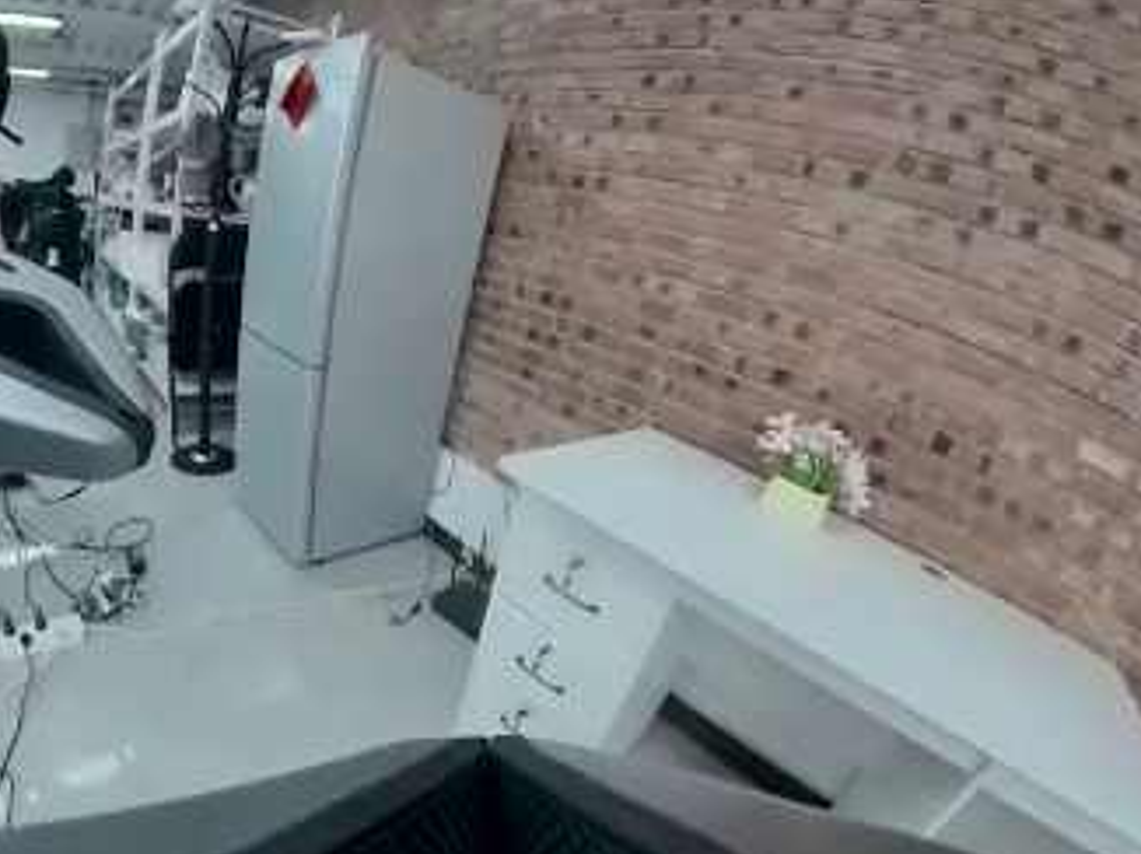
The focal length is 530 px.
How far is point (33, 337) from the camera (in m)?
0.174
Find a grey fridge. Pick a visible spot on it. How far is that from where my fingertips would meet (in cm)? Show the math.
Where the fingertips would meet: pixel (464, 731), depth ≈ 10.7 cm
Grey fridge: pixel (362, 313), depth ≈ 143.5 cm
Ahead = object depth − fingertip depth = 143.5 − 10.7 = 132.8 cm
Right of the fingertips ≈ -37.5 cm
Down from the fingertips ≈ -53.0 cm
Distance = √(ahead² + right² + down²) = √(132.8² + (-37.5)² + (-53.0)²) = 147.8 cm
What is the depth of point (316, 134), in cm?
121.5
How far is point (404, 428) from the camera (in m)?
1.767
